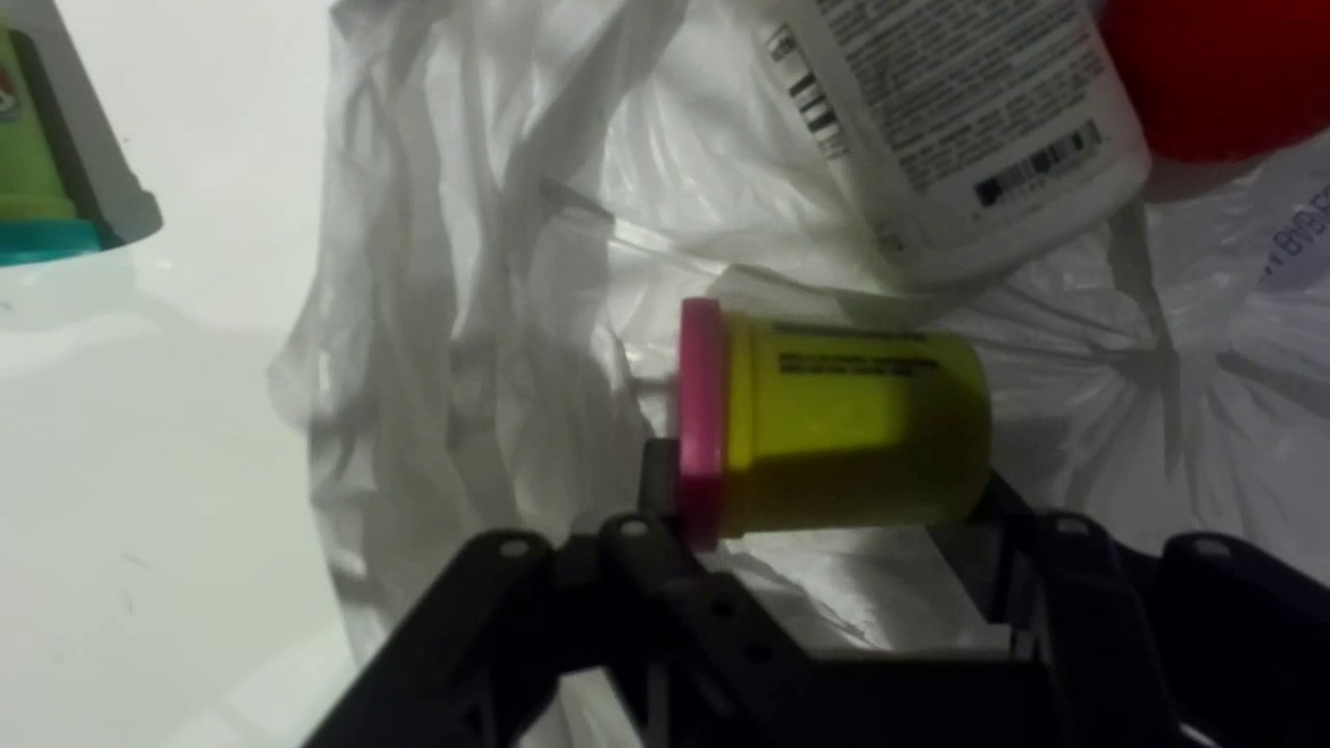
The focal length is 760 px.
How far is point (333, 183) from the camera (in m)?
0.18
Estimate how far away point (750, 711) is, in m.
0.08
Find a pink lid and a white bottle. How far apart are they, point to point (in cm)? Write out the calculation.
Pink lid: at (703, 365), depth: about 13.6 cm
White bottle: at (958, 95), depth: about 10.5 cm
Gap across the image: about 5.0 cm
Depth gap = 13.6 - 10.5 = 3.1 cm
Distance = sqrt(gap across the image^2 + depth gap^2) = sqrt(5.0^2 + 3.1^2) = 5.9 cm
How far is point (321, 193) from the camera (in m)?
0.18
